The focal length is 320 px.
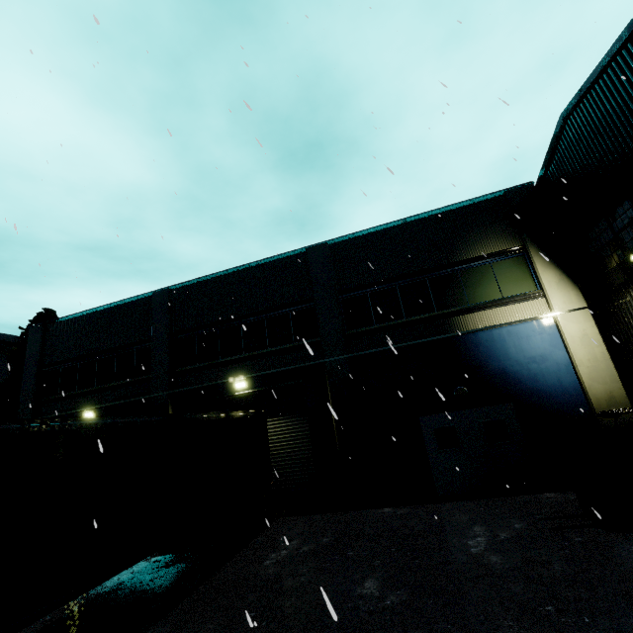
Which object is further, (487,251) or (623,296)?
(487,251)

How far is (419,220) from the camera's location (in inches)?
506

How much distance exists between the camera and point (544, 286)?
35.3 feet

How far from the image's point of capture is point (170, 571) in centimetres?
800

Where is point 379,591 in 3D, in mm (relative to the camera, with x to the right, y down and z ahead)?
(1113, 4882, 5609)

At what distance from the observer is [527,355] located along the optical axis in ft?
34.7

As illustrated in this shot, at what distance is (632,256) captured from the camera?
8.09 m

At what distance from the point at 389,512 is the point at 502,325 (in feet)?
23.5

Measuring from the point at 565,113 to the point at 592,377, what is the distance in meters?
7.98

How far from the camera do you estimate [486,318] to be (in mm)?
11203

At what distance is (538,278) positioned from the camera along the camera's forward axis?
11.0m

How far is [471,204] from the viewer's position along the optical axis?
1244 cm

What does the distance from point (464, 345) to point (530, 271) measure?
358 cm

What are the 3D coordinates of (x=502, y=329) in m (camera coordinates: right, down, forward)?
(6.46, 0.46, 10.97)

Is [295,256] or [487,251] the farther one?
[295,256]

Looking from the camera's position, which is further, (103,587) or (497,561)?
(103,587)

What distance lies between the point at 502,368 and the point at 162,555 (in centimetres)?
1205

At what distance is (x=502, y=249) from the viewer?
38.3 feet

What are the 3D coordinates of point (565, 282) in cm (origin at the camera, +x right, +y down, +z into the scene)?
(835, -115, 1062)

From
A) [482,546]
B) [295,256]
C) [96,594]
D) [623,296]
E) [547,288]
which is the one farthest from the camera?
[295,256]

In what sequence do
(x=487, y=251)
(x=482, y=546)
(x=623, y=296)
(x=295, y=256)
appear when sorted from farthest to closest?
1. (x=295, y=256)
2. (x=487, y=251)
3. (x=623, y=296)
4. (x=482, y=546)

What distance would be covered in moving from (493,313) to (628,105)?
20.4 feet

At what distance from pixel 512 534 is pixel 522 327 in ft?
21.1
